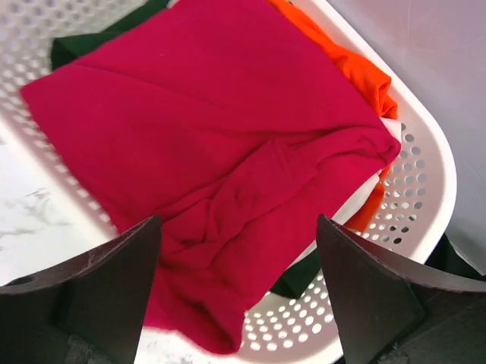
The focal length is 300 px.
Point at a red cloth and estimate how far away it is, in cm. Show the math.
Position in the image: (222, 127)
Endpoints: (153, 17), (289, 264)
Span in pixels = sqrt((289 - 153)^2 + (264 - 17)^2) = 282 px
Real span: about 22.9 cm
Depth = focal length * real span / span in pixels = 300 * 22.9 / 282 = 24.4 cm
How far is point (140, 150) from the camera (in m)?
0.214
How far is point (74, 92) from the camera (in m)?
0.212
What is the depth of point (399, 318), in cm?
7.1
